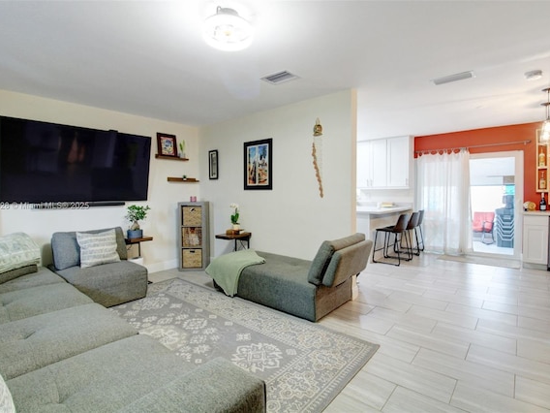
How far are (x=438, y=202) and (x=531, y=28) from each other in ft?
14.5

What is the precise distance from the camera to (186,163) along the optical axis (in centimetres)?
520

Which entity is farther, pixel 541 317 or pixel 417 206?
pixel 417 206

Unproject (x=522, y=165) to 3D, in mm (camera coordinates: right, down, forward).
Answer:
(4446, -740, 5254)

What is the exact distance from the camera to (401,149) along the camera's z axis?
6.26 meters

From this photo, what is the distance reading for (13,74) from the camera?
113 inches

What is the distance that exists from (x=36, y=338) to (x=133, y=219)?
2.74 m

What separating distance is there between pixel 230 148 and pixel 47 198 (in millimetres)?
2537

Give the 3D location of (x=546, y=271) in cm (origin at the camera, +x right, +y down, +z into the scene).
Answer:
(427, 103, 460)

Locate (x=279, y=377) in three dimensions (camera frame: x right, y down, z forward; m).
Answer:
(0.03, 1.18, 2.01)

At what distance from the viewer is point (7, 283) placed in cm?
271

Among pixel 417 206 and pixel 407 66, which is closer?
pixel 407 66

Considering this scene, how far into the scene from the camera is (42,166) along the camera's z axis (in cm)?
345

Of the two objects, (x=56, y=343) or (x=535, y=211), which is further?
(x=535, y=211)

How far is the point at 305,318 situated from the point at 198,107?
306 centimetres

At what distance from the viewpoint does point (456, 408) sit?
1.72 m

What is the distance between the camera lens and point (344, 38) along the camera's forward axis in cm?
227

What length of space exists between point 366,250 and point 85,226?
368cm

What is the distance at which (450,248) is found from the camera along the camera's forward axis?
594 cm

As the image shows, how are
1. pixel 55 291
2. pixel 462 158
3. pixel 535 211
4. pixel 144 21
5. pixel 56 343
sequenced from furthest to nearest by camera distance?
pixel 462 158, pixel 535 211, pixel 55 291, pixel 144 21, pixel 56 343

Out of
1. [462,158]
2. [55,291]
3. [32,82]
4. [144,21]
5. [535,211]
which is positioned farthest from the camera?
[462,158]

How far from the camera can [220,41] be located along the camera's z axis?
196 cm

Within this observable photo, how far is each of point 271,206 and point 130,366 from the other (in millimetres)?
3016
